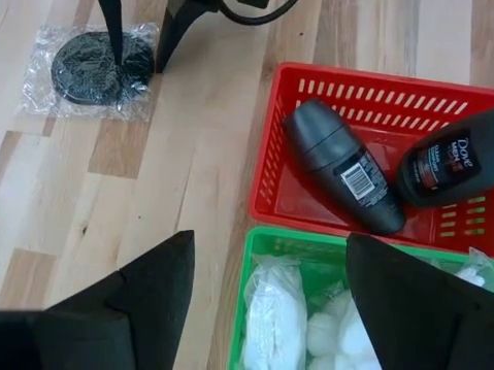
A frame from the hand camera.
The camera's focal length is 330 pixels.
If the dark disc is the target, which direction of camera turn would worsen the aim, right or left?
right

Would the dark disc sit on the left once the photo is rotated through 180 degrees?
no

